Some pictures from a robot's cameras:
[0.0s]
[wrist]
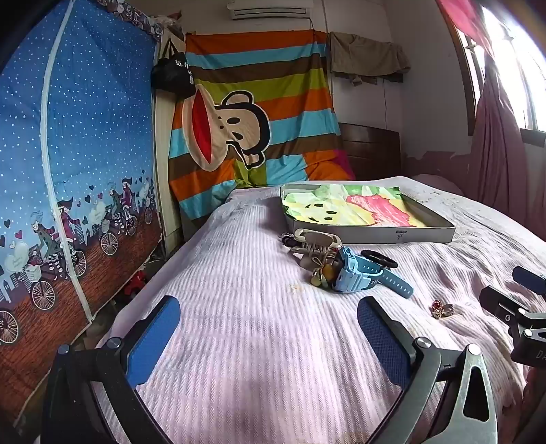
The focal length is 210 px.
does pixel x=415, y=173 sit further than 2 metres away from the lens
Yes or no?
No

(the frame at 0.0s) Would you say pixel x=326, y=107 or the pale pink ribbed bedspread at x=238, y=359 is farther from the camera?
Pixel x=326, y=107

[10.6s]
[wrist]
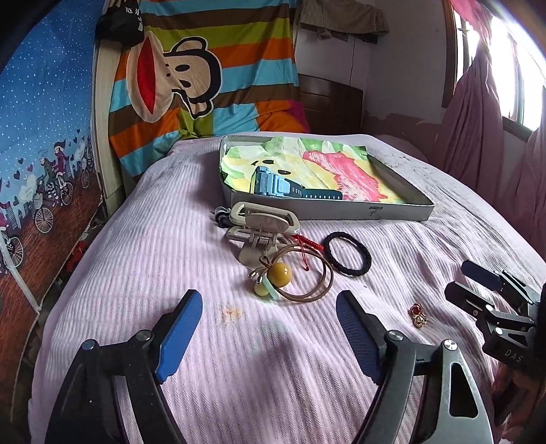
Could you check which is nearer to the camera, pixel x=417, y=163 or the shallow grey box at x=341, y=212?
The shallow grey box at x=341, y=212

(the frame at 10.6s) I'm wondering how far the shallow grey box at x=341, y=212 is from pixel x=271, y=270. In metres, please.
0.14 metres

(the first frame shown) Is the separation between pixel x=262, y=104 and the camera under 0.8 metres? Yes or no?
No

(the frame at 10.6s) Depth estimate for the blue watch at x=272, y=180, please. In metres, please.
0.21 metres

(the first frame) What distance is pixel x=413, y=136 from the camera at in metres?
1.47 metres

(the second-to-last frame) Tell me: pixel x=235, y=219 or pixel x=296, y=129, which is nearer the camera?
Pixel x=235, y=219

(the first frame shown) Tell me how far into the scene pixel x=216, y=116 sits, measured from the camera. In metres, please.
1.36 metres

